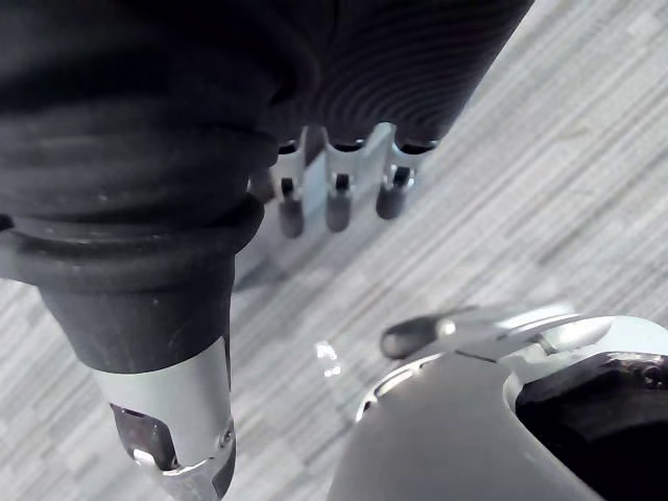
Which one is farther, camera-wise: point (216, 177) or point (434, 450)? Point (434, 450)
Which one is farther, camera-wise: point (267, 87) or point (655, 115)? Point (655, 115)
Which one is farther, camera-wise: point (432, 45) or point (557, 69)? Point (557, 69)
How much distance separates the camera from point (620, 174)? Roughly 19.5 inches
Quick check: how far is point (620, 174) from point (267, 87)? Roughly 26.0 inches
